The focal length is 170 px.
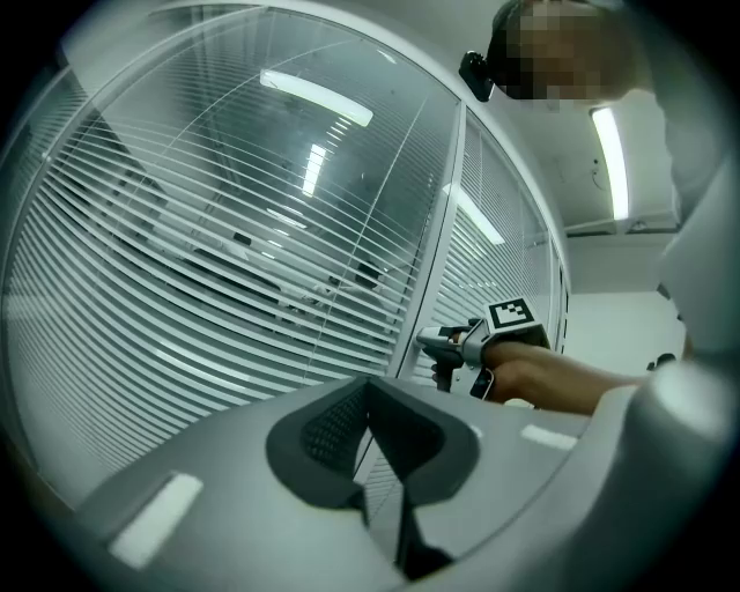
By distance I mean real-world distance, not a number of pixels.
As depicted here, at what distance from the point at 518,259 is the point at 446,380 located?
28.62 inches

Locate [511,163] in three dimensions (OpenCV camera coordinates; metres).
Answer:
(0.831, -0.776, 0.708)

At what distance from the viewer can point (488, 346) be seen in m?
0.181

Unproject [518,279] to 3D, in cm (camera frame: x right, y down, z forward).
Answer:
(64.1, -6.9, 62.0)

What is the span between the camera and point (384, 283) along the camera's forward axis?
1.089 ft

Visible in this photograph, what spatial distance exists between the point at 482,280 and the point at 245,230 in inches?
23.43

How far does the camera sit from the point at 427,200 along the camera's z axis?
389mm

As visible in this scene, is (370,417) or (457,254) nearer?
(370,417)

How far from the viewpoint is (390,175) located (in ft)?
1.123

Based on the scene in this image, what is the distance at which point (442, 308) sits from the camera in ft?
1.297

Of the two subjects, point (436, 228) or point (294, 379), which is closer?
point (294, 379)

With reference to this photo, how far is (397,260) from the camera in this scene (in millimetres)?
346

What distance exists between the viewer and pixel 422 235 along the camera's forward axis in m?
0.376

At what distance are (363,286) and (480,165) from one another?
0.726 m

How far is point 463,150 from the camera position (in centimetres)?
44.0

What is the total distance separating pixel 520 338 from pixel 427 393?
17.5cm

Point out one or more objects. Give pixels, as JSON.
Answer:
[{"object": "glass", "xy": [315, 98]}]

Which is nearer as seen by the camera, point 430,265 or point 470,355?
point 470,355
